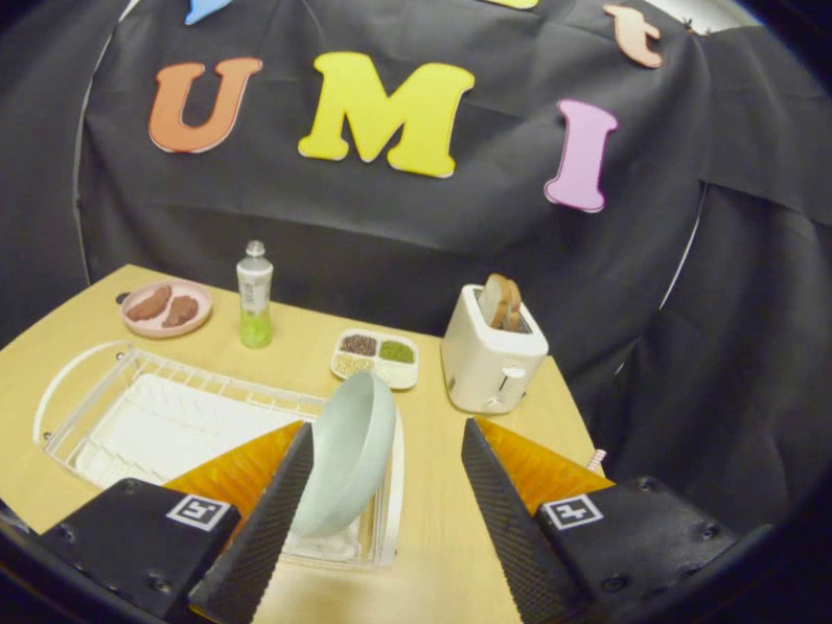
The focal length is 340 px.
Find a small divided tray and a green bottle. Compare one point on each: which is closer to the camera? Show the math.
Small divided tray: at (367, 351), depth ≈ 63.3 cm
Green bottle: at (255, 268), depth ≈ 53.3 cm
Comparison: 53.3 < 63.3
Closer to the camera: green bottle
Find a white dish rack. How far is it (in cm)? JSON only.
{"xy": [162, 414], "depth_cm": 37.1}
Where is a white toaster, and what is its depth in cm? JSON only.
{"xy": [492, 356], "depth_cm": 49.5}
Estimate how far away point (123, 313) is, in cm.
52.5
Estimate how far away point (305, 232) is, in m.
0.74
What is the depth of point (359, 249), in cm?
76.1
